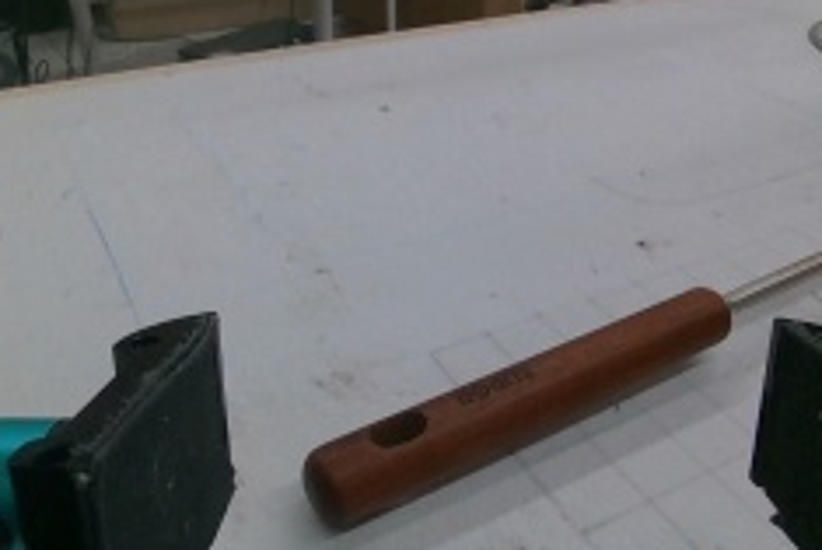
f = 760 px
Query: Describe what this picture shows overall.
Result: A tool with a rounded brown wooden handle and a thin metal shaft lies on a scuffed, whitish table with faint grid lines. Dark gripper fingers show at the lower left and right, and there is some clutter beyond the far edge of the table.
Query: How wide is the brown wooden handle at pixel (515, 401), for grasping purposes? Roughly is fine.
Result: 2 cm.
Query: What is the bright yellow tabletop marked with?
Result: The tabletop is whitish rather than bright yellow, and it is marked with faint grid lines.
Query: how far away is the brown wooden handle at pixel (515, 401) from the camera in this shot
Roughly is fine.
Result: 18 cm.
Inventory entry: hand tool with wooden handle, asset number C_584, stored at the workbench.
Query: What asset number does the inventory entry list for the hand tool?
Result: The entry lists asset number C_584.
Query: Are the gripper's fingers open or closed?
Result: Open, spread apart
